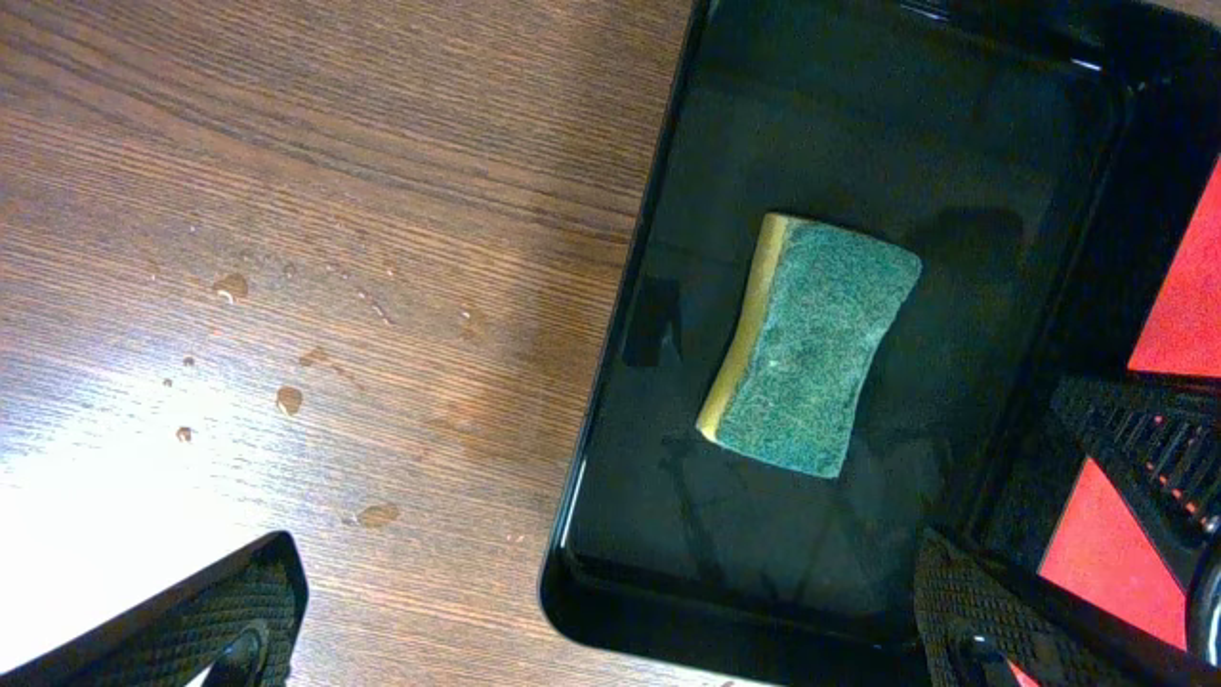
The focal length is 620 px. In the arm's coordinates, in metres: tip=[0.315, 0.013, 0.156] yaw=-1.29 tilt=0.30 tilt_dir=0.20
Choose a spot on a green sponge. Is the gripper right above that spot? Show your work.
Green sponge: at (832, 277)
Going straight down, the gripper lands at: (601, 363)
Offset right in the picture ≈ 0.084 m
Offset up in the picture ≈ 0.038 m
Picture right, in the arm's axes = (cos(yaw), sin(yaw)) = (cos(-1.29), sin(-1.29)) = (0.277, -0.961)
Picture up, in the arm's axes = (-sin(yaw), cos(yaw)) = (0.961, 0.277)
Move = offset right × picture right + offset up × picture up = 0.084 × (0.277, -0.961) + 0.038 × (0.961, 0.277) = (0.060, -0.070) m
Target = tip + move = (0.315, 0.013) + (0.060, -0.070) = (0.375, -0.057) m
Distance to move = √(0.060² + (-0.070)²) = 0.092 m
Lined up (within 0.02 m)? 0.092 ≥ 0.02, so no
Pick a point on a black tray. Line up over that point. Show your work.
Black tray: at (989, 132)
Going straight down, the gripper lands at: (601, 363)
Offset right in the picture ≈ 0.156 m
Offset up in the picture ≈ 0.097 m
Picture right, in the arm's axes = (cos(yaw), sin(yaw)) = (cos(-1.29), sin(-1.29)) = (0.277, -0.961)
Picture up, in the arm's axes = (-sin(yaw), cos(yaw)) = (0.961, 0.277)
Move = offset right × picture right + offset up × picture up = 0.156 × (0.277, -0.961) + 0.097 × (0.961, 0.277) = (0.136, -0.123) m
Target = tip + move = (0.315, 0.013) + (0.136, -0.123) = (0.451, -0.110) m
Distance to move = √(0.136² + (-0.123)²) = 0.183 m
Lined up before the move (within 0.02 m)? 0.183 ≥ 0.02, so no
